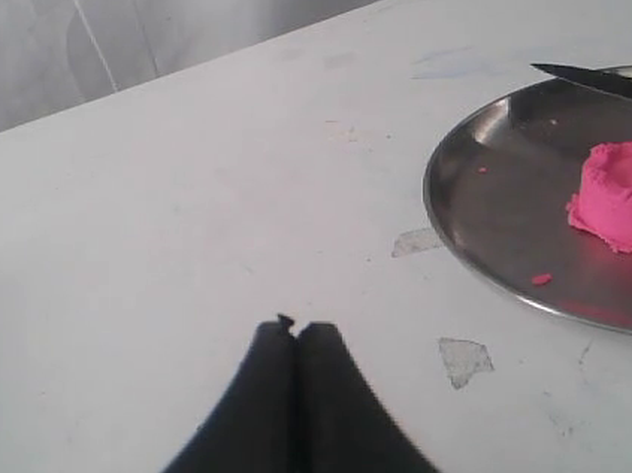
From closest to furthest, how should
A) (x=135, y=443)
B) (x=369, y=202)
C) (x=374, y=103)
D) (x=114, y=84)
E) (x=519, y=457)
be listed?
(x=519, y=457) < (x=135, y=443) < (x=369, y=202) < (x=374, y=103) < (x=114, y=84)

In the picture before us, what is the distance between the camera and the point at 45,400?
0.370m

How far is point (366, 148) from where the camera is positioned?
52.2 centimetres

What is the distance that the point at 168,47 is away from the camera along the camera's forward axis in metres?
0.772

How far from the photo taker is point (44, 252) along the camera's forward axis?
1.622 feet

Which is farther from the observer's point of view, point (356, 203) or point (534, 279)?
point (356, 203)

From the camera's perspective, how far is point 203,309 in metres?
0.407

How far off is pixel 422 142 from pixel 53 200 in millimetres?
284

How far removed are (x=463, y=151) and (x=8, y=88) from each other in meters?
0.497

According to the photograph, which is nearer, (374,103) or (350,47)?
(374,103)

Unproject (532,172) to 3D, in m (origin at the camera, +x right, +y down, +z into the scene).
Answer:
(0.131, -0.039, 0.452)

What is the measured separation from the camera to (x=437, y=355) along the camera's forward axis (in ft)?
1.137

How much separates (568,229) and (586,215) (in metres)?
0.012

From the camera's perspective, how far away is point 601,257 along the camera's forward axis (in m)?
0.381

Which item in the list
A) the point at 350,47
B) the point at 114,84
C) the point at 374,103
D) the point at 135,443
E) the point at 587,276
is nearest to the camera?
the point at 135,443

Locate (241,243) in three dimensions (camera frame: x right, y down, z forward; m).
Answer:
(-0.046, 0.005, 0.454)

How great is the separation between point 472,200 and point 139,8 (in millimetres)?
463

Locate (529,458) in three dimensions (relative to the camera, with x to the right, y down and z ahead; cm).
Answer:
(8.2, 8.5, 29.5)

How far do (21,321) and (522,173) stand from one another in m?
0.311

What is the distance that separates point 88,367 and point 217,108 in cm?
32.0

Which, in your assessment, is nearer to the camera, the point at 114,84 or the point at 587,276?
the point at 587,276

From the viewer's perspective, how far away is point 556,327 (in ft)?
1.145

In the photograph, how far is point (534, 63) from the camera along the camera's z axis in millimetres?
574
